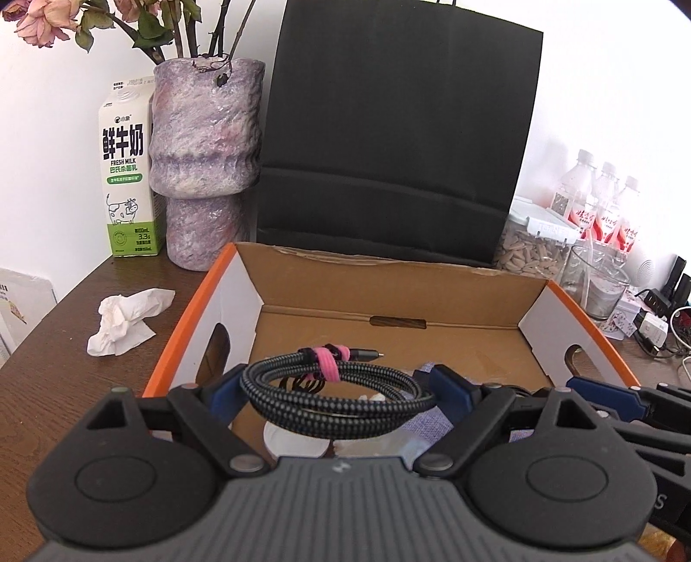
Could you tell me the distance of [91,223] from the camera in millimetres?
440

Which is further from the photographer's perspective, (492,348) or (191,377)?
(492,348)

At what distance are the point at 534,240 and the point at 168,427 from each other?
1.206 feet

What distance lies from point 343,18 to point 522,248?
30.5 centimetres

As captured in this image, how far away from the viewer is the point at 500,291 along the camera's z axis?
0.30 meters

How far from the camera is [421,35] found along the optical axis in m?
0.22

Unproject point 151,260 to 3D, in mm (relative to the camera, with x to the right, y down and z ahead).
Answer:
(-248, -38, 366)

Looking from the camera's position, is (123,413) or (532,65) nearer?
(123,413)

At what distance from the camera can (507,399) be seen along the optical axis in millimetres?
83

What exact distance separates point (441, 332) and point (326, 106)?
0.810 ft

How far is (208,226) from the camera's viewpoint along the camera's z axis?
0.33 metres

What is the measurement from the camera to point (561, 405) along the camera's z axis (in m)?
0.08

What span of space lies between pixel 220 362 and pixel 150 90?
32.3cm

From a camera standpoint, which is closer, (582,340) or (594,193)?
(582,340)

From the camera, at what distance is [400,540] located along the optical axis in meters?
0.04

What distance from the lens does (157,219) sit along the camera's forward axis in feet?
1.19

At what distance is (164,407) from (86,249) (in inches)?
23.45

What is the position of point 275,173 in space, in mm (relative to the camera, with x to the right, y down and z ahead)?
(-65, -114, 297)

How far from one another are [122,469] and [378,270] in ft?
0.84

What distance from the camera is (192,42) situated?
0.697ft

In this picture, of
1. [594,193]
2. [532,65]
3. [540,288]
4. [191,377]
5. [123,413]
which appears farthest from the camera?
[594,193]

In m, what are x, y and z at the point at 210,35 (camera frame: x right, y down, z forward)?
(-0.127, -0.247, 0.221)

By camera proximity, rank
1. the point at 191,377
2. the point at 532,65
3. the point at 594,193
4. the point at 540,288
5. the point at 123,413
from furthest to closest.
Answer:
the point at 594,193, the point at 540,288, the point at 532,65, the point at 191,377, the point at 123,413
